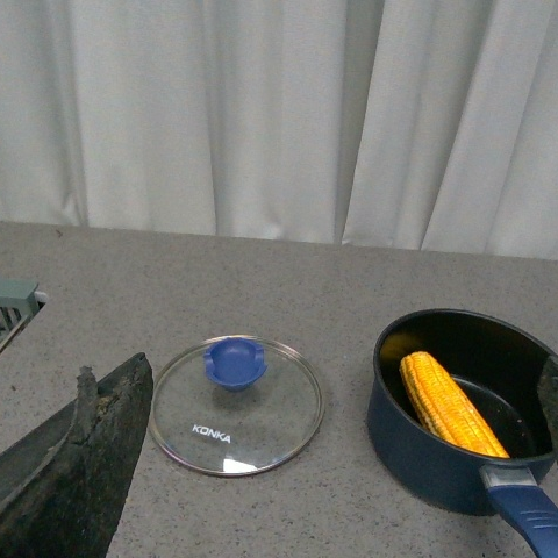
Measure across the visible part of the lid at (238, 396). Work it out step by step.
Actual size ≈ 12.4 cm
Edge pixels: (228, 475), (247, 336)
Size in the image = √((247 - 228)² + (475 - 336)²) = 140 px
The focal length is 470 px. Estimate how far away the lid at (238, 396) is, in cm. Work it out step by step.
Distance = focal length · actual size / size in the image = 470 · 12.4 / 140 = 41.6 cm
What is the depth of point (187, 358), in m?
0.49
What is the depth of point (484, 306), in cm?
61.4
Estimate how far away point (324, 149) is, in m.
0.64
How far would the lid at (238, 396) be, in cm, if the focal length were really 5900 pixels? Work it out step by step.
Distance = focal length · actual size / size in the image = 5900 · 12.4 / 140 = 522.6 cm
